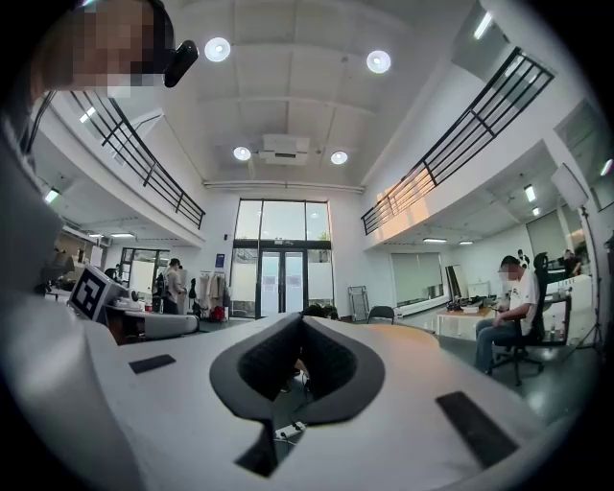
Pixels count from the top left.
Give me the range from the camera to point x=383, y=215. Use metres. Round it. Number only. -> 4.08
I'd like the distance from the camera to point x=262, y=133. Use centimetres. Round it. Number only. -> 399
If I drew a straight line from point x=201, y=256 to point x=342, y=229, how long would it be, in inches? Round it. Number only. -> 195
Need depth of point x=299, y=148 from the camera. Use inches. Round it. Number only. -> 155
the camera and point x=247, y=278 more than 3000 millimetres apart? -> Yes
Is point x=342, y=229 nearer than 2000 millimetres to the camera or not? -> No
